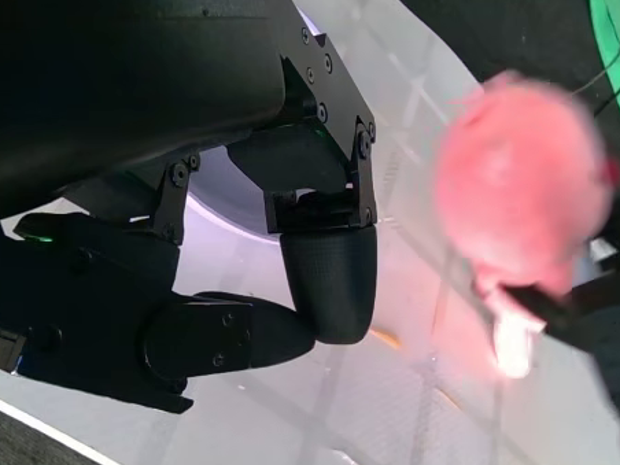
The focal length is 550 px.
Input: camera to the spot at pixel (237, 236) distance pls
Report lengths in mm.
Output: approximately 318 mm
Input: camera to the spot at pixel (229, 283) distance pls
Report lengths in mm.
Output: approximately 305 mm
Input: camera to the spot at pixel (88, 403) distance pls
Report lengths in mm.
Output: approximately 225 mm
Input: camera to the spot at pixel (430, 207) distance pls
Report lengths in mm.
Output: approximately 491 mm
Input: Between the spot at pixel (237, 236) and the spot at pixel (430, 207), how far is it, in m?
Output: approximately 0.230 m
